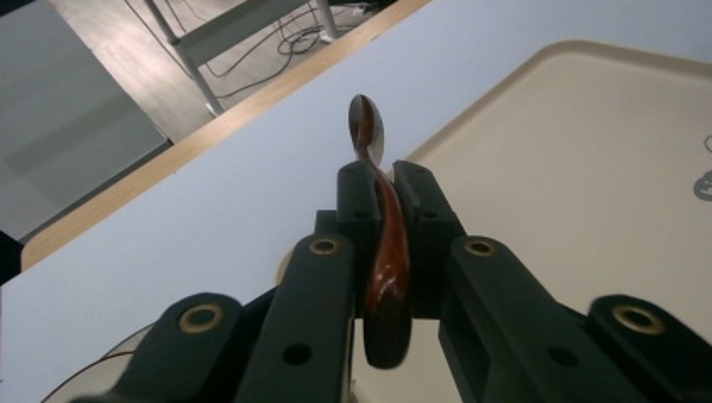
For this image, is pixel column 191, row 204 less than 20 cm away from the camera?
no
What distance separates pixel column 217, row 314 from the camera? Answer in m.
0.06 m
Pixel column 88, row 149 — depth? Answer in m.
1.49 m
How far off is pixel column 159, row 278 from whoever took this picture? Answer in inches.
13 in
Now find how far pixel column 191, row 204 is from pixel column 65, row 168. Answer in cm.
149 cm
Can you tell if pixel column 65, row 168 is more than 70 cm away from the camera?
yes
